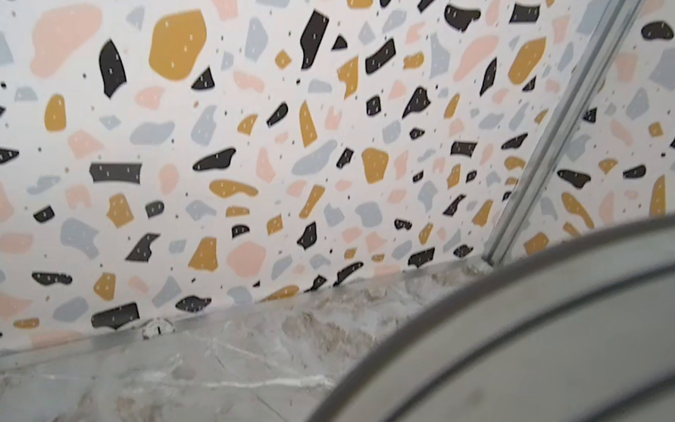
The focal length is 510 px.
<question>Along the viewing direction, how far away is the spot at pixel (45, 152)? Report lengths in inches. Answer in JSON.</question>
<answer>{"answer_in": 17.3}</answer>
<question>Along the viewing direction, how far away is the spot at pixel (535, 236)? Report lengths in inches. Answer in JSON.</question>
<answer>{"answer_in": 36.5}</answer>
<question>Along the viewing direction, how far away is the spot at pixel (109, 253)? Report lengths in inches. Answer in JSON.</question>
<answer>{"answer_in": 21.3}</answer>
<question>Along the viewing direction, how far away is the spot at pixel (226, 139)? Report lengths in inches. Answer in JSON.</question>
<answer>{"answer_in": 21.5}</answer>
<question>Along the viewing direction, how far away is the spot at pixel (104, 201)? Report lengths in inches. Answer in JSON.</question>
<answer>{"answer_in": 19.7}</answer>
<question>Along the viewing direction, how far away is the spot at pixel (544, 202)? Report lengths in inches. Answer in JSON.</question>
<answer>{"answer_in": 35.7}</answer>
